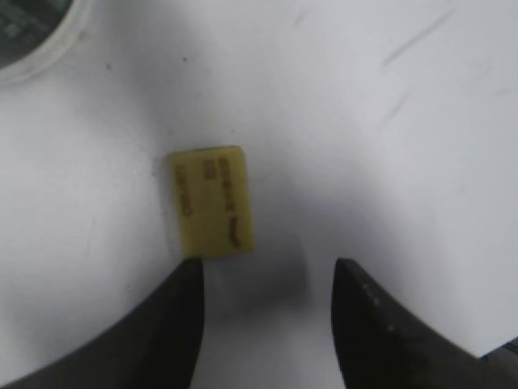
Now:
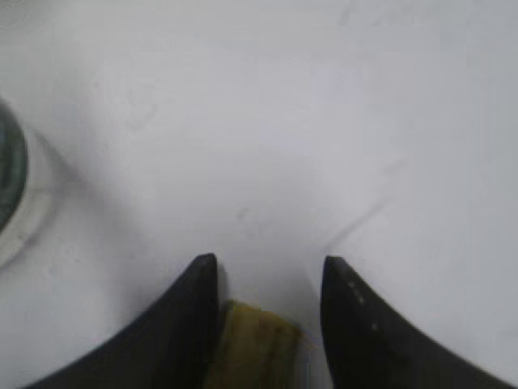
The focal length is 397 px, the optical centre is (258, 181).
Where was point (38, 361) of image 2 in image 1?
[107, 162]
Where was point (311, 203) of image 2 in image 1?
[362, 23]
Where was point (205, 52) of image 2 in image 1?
out of view
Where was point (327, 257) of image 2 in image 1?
on the gripper
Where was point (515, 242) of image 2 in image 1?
out of view
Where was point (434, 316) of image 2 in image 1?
[457, 138]
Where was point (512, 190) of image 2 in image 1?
out of view
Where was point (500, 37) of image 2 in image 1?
out of view
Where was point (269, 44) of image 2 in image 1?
out of view
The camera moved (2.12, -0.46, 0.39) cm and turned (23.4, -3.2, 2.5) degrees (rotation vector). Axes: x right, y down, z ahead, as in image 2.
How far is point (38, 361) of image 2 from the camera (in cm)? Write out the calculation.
In image 1: (107, 162)
Lens distortion: small
Corrected for the turn = (107, 162) rotated by (-23.4, 3.2, -2.5) degrees = (126, 336)
Shift in x = 126 - 38 = 88 px
Pixels from centre = 126 - 258 = -132 px
Depth = (focal length * move right - pixels from centre * move ahead) / shift = (397 * 2.12 - (-132) * 0.39) / 88 = (841.64 - (-51.48)) / 88 = 893.12 / 88 = 10.1 cm
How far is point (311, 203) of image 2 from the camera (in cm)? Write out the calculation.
In image 1: (362, 23)
Lens distortion: small
Corrected for the turn = (362, 23) rotated by (-23.4, 3.2, -2.5) degrees = (375, 187)
Shift in x = 375 - 311 = 64 px
Pixels from centre = 375 - 258 = 117 px
Depth = (focal length * move right - pixels from centre * move ahead) / shift = (397 * 2.12 - 117 * 0.39) / 64 = (841.64 - 45.63) / 64 = 796.01 / 64 = 12.4 cm
